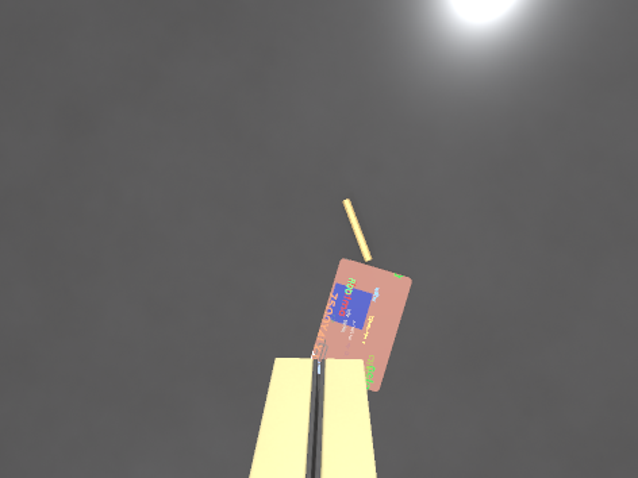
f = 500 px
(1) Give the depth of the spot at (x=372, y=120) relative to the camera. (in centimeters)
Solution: around 37.4 centimetres
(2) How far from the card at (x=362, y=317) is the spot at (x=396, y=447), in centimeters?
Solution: around 9.6 centimetres
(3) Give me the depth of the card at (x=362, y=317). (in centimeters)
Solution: around 36.2 centimetres
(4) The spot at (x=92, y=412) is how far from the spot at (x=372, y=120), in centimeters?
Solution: around 30.1 centimetres
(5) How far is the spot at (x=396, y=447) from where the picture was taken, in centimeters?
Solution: around 35.3 centimetres
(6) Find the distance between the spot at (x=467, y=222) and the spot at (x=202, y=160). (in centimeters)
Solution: around 20.1 centimetres
